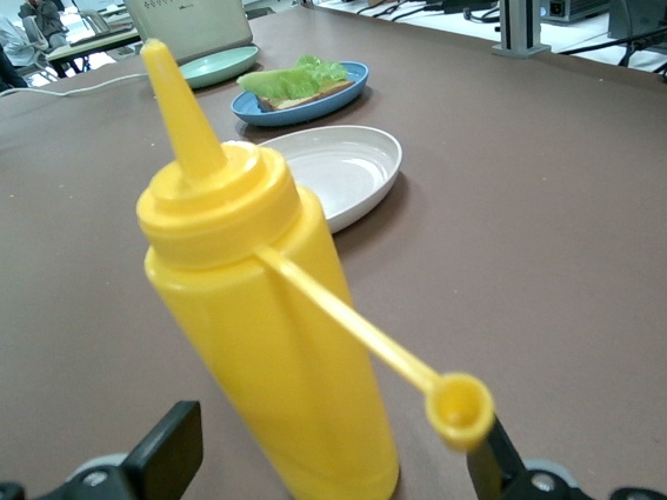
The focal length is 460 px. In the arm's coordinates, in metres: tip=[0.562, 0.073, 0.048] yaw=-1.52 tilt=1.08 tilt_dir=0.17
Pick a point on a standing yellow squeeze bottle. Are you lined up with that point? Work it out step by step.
Standing yellow squeeze bottle: pixel (273, 353)
Where the gripper would land if lowered straight down: (338, 414)
Gap right in the image ≈ -0.001 m
Gap up in the image ≈ -0.019 m (as if seen from straight overhead; perspective puts the point's pixel above the landing spot)
Image right, in the arm's axes = (cos(yaw), sin(yaw)) = (cos(-1.52), sin(-1.52)) = (0.051, -0.999)
Image up, in the arm's axes = (-sin(yaw), cos(yaw)) = (0.999, 0.051)
Move = gap right × image right + gap up × image up = -0.001 × (0.051, -0.999) + (-0.019) × (0.999, 0.051) = (-0.019, 0.000) m
New position = tip + move = (0.562, 0.073) + (-0.019, 0.000) = (0.543, 0.073) m
Distance to move = √((-0.019)² + 0.000²) = 0.019 m
Lined up (within 0.02 m)? 0.019 < 0.02, so yes
